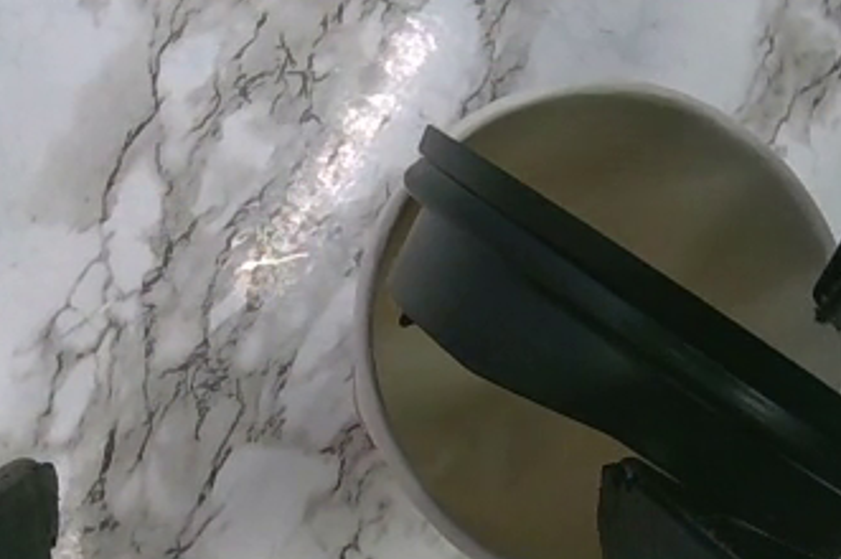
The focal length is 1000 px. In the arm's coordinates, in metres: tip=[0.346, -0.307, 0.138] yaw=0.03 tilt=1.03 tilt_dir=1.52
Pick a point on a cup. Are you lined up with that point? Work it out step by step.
Cup: pixel (664, 171)
Spot straight below the gripper: (283, 495)
Error right in the image: about 0.065 m
Error up in the image: about 0.057 m
Image right, in the arm's axes = (cos(yaw), sin(yaw)) = (cos(0.03), sin(0.03)) = (1.000, 0.030)
Image up, in the arm's axes = (-sin(yaw), cos(yaw)) = (-0.030, 1.000)
Move = error right * image right + error up * image up = 0.065 * (1.000, 0.030) + 0.057 * (-0.030, 1.000) = (0.063, 0.059) m
New position = tip + move = (0.346, -0.307) + (0.063, 0.059) = (0.409, -0.248) m
Distance to move = sqrt(0.063^2 + 0.059^2) = 0.086 m
Lined up (within 0.02 m)? 0.086 >= 0.02, so no
